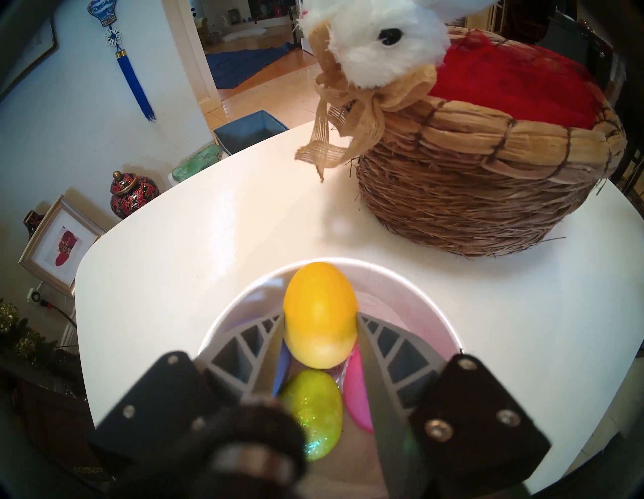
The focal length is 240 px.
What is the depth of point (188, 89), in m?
1.04
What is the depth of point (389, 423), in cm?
6.5
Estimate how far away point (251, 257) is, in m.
0.22
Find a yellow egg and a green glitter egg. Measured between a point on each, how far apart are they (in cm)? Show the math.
Yellow egg: pixel (321, 313), depth ≈ 11.3 cm
Green glitter egg: pixel (313, 415), depth ≈ 10.1 cm
Difference across the image ≈ 4.3 cm
Depth difference = 11.3 − 10.1 = 1.2 cm
Distance = √(difference across the image² + depth difference²) = √(4.3² + 1.2²) = 4.5 cm
